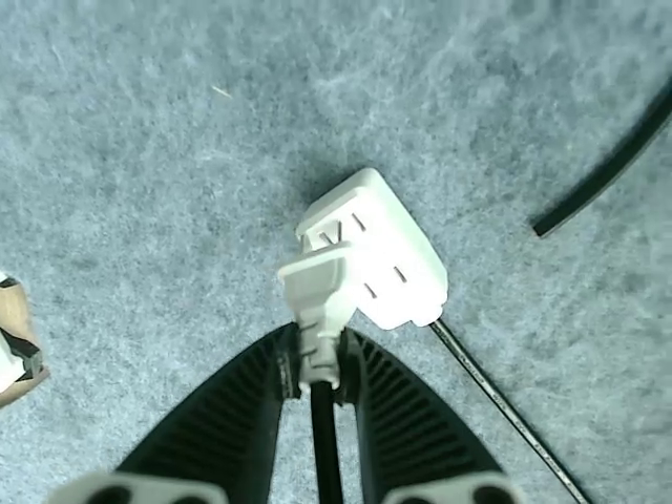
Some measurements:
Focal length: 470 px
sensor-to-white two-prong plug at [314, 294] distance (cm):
11.7
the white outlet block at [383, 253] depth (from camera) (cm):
14.6
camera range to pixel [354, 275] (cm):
12.2
